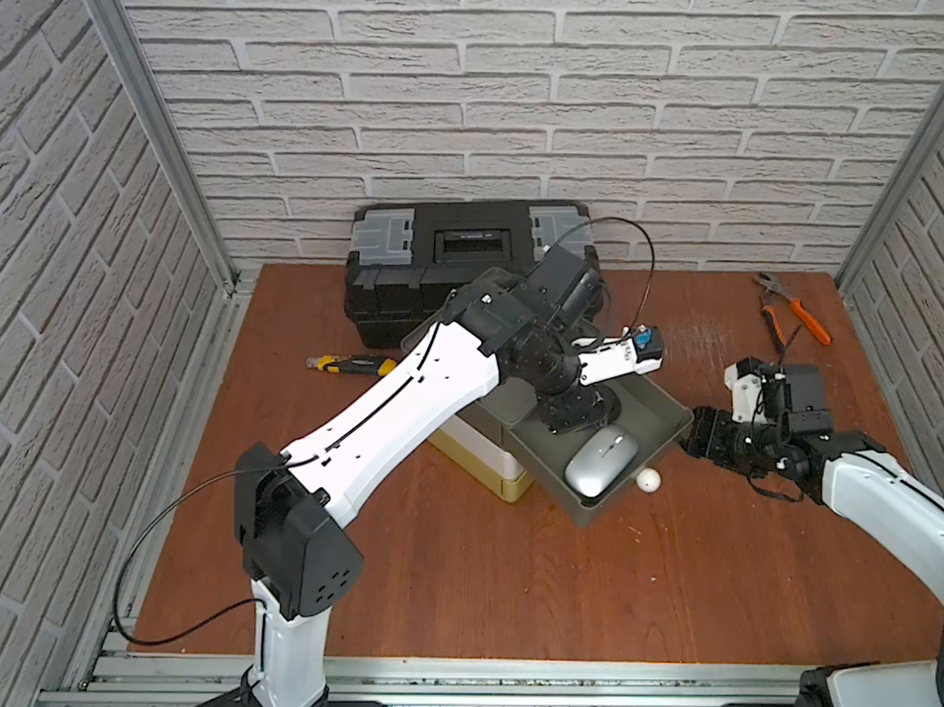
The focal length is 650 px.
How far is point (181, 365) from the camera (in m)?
1.116
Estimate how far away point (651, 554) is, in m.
0.905
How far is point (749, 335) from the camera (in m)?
1.149
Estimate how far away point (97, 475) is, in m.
0.884
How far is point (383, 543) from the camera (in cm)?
90.7
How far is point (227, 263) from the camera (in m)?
1.230
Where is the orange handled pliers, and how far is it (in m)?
(769, 292), 1.207 m
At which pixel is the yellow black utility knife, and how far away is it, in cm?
(331, 364), 108.7 cm
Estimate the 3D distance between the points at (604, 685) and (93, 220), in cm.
90.5
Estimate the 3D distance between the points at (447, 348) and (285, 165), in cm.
70.3
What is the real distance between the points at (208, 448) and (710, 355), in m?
0.839
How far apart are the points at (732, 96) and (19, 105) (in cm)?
93.4
